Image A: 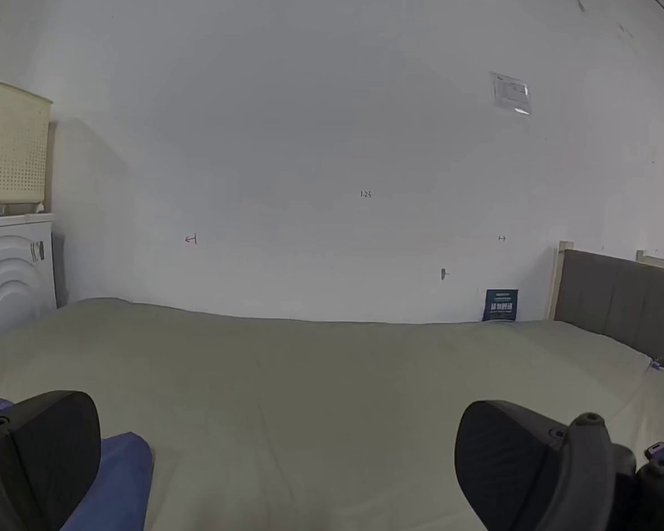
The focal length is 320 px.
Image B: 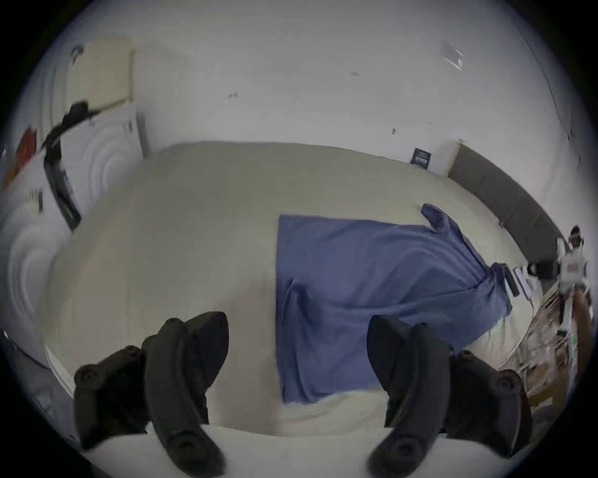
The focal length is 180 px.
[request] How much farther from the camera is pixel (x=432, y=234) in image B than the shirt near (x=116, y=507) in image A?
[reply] 14.9 centimeters
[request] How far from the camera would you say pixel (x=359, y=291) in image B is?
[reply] 27.7 centimeters
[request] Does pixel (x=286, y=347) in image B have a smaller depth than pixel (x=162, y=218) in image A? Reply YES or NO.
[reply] YES
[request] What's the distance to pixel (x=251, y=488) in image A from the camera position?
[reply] 36.3 centimeters
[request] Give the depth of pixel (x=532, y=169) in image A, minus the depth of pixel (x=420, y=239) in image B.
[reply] 83.2 centimeters
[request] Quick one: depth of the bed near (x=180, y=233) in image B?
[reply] 32.3 centimeters
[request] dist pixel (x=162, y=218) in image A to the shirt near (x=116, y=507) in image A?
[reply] 102.9 centimeters
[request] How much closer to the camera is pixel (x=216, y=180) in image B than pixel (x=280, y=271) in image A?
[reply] 66.9 centimeters
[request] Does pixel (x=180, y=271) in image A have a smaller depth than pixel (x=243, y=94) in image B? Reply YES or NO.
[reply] NO
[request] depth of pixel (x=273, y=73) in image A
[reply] 104.1 centimeters
